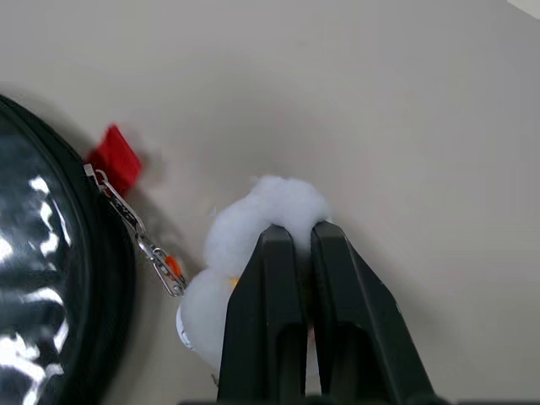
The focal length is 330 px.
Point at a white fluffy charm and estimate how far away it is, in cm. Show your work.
Location: (288, 202)
Opposite edges: (182, 340), (304, 182)
Size in the image = √((304 - 182)² + (340 - 182)²) = 200 px
Real size ≈ 5.9 cm
Distance = focal length · real size / size in the image = 330 · 5.9 / 200 = 9.7 cm
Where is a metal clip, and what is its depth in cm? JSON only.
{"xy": [175, 283], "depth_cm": 11.5}
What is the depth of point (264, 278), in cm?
6.9
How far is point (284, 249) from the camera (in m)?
0.075
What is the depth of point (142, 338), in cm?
11.3
